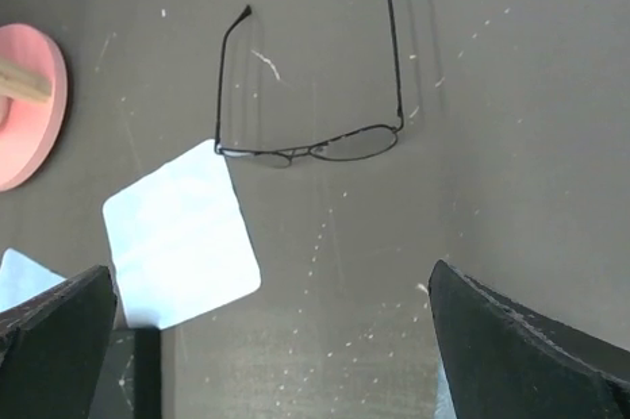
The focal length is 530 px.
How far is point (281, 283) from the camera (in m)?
0.401
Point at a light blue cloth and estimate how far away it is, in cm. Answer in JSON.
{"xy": [180, 242], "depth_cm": 45.1}
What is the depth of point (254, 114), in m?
0.436
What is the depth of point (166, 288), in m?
0.450
